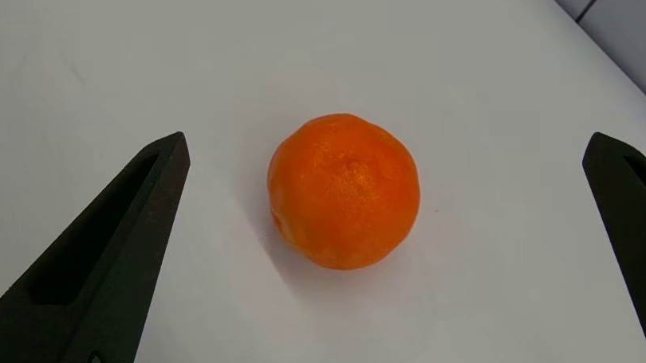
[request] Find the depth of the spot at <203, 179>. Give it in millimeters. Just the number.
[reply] 303
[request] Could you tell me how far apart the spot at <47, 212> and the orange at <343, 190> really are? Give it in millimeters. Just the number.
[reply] 165
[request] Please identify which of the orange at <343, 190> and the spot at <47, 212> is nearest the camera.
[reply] orange at <343, 190>
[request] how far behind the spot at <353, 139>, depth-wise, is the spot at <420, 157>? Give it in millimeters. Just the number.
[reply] 87
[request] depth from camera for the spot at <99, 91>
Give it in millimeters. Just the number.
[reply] 322
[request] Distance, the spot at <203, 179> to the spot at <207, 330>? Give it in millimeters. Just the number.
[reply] 87
